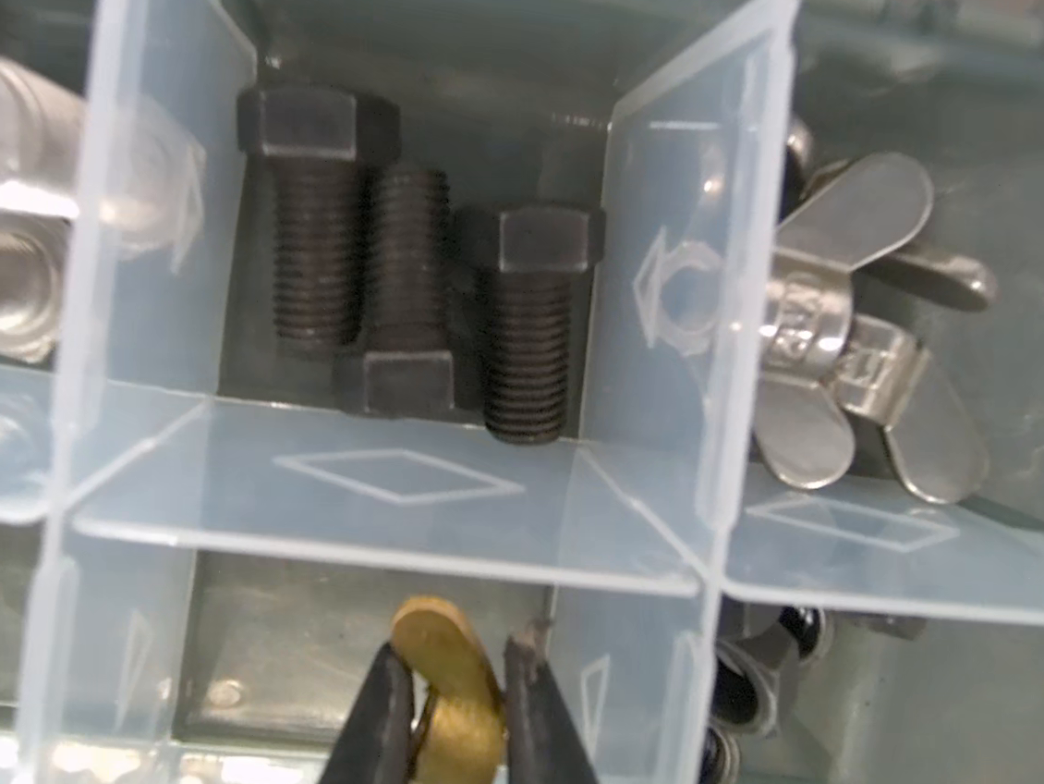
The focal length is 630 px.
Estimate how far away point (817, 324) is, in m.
0.104
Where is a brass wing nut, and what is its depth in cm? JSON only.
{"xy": [458, 709], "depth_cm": 9.0}
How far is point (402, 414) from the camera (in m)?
0.101
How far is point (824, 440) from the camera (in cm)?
11.1
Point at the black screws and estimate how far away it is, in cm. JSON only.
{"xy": [389, 277], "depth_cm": 10.5}
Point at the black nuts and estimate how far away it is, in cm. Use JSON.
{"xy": [754, 689], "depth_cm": 11.3}
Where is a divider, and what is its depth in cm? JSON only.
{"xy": [389, 527], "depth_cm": 7.4}
